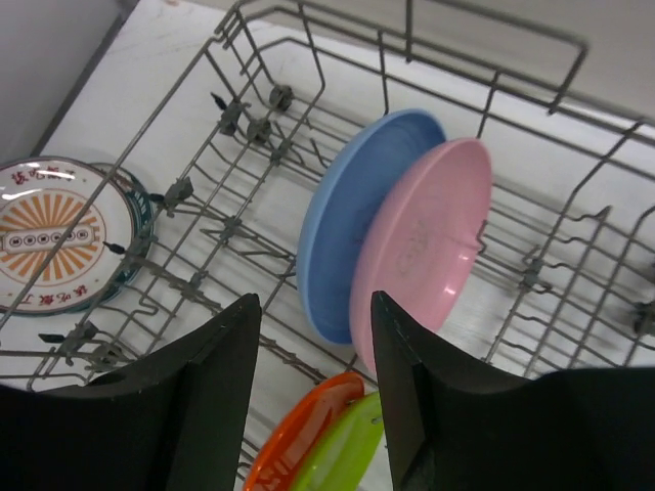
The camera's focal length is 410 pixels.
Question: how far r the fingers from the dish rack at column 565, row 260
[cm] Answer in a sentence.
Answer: The distance from the fingertips to the dish rack at column 565, row 260 is 36.1 cm.

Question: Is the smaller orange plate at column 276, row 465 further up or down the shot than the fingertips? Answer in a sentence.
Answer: The smaller orange plate at column 276, row 465 is further down in the shot.

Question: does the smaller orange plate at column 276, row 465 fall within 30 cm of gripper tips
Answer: Yes

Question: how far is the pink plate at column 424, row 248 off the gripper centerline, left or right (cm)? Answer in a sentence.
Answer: Seen from the wrist camera, the pink plate at column 424, row 248 is offset from the fingertips by 9.0 cm right.

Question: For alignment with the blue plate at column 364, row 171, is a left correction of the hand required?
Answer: No

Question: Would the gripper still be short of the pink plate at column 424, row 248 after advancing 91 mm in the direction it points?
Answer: Yes

